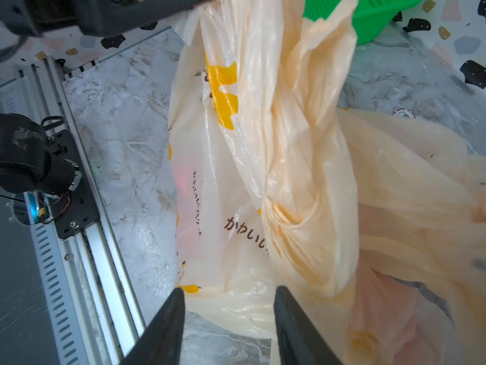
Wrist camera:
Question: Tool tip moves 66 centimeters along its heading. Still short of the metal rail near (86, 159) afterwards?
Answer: Nope

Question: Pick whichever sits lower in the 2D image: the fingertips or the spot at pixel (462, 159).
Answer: The fingertips

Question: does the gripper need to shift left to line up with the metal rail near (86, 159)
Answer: Yep

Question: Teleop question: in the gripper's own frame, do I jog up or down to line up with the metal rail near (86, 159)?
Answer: Down

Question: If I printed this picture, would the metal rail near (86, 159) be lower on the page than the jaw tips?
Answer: Nope

